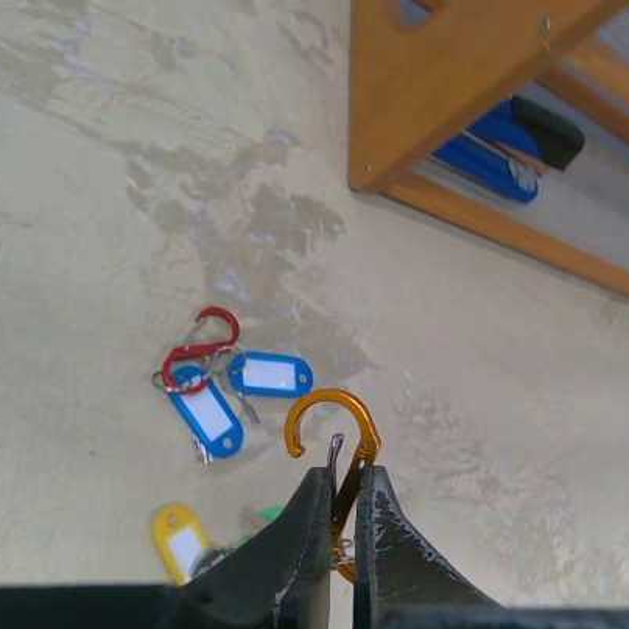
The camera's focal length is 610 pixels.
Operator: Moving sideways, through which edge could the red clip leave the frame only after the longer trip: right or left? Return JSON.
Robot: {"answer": "right"}
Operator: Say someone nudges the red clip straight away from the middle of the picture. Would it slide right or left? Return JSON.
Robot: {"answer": "left"}
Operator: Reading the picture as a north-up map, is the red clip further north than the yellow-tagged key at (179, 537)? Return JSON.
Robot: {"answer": "yes"}
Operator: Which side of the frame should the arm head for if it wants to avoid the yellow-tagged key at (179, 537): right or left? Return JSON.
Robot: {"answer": "right"}
